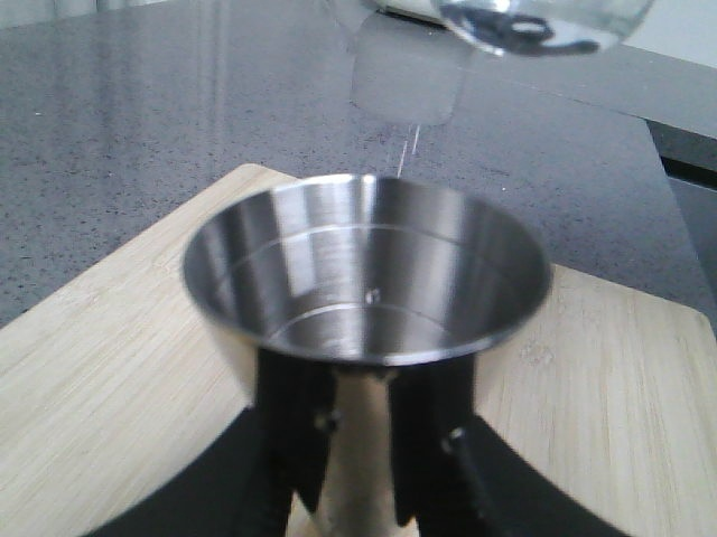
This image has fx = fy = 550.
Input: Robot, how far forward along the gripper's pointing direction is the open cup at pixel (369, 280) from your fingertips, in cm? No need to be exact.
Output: 1 cm
